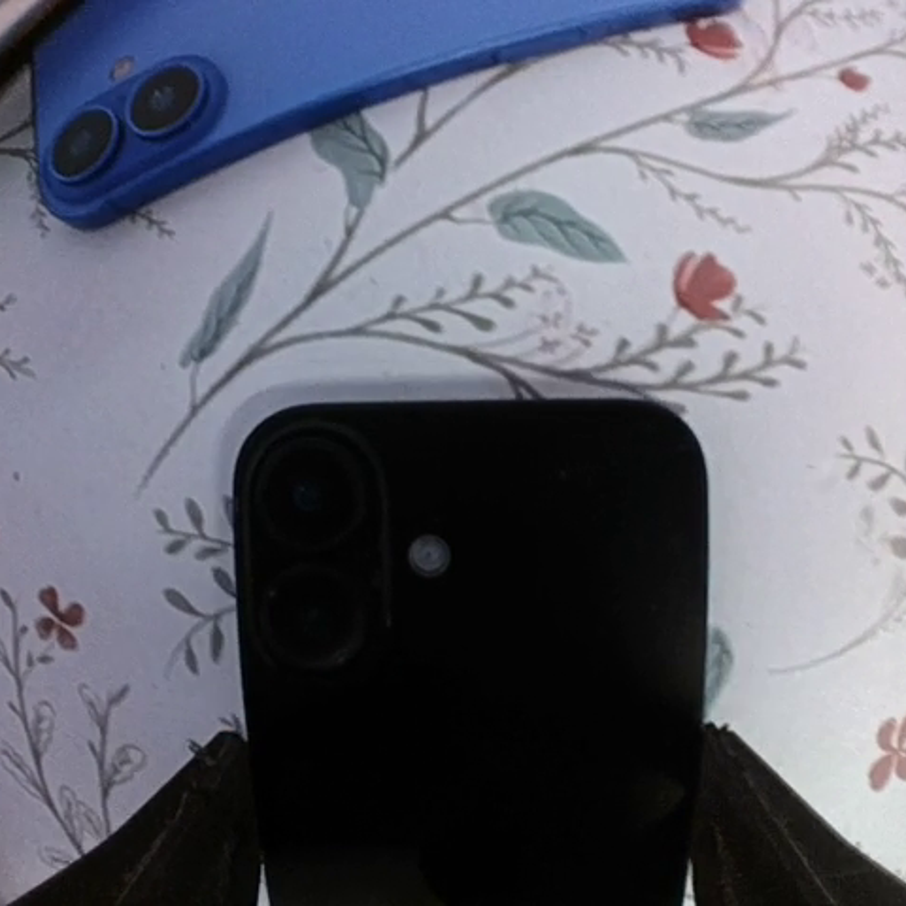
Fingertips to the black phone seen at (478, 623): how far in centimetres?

2.6 cm.

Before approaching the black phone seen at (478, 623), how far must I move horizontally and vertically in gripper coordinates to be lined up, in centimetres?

0.1 cm to the right; 2.5 cm up.

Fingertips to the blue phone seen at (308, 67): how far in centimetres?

12.1 cm.

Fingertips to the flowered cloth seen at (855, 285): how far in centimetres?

10.5 cm.

